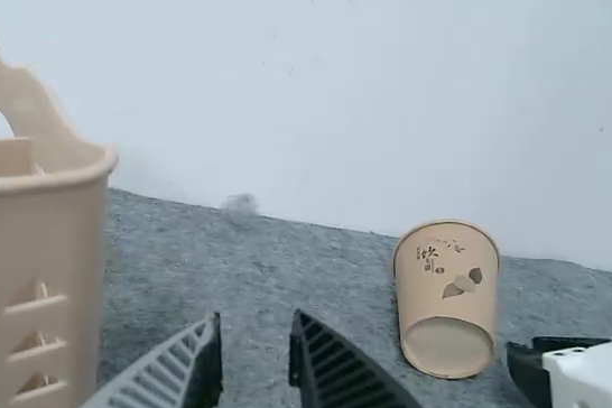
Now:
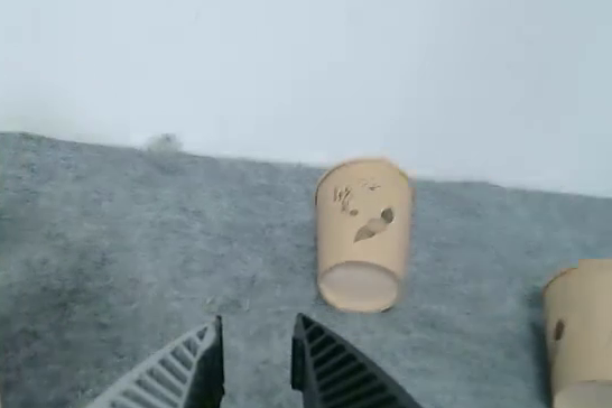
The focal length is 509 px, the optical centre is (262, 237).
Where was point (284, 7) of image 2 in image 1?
[361, 85]
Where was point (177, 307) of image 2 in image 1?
[253, 355]
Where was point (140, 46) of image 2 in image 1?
[224, 116]
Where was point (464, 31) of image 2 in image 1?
[536, 113]
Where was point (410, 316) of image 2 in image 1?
[500, 386]
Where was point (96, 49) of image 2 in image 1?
[184, 118]
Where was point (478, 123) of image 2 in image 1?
[551, 204]
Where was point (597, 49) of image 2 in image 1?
out of view
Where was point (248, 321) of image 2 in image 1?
hidden
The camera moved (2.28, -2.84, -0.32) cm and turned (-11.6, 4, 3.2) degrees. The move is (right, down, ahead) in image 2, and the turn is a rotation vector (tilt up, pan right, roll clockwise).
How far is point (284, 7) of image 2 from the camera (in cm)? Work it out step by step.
Same point in image 1: (361, 85)
Lens distortion: small
Without the rotation = (361, 85) rotated by (11.6, -4, -3.2) degrees = (319, -39)
Parallax in y = -39 - 7 = -46 px
Pixels from centre = -39 - 237 = -276 px
Depth = (focal length * move down - pixels from centre * move ahead) / parallax = (509 * (-2.84) - (-276) * (-0.32)) / (-46) = (-1445.56 - 88.32) / (-46) = -1533.88 / (-46) = 33.3 cm
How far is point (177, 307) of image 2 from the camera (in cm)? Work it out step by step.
Same point in image 1: (253, 355)
Lens distortion: small
Without the rotation = (253, 355) rotated by (11.6, -4, -3.2) degrees = (222, 251)
Parallax in y = 251 - 307 = -56 px
Pixels from centre = 251 - 237 = 14 px
Depth = (focal length * move down - pixels from centre * move ahead) / parallax = (509 * (-2.84) - 14 * (-0.32)) / (-56) = (-1445.56 - (-4.48)) / (-56) = -1441.08 / (-56) = 25.7 cm
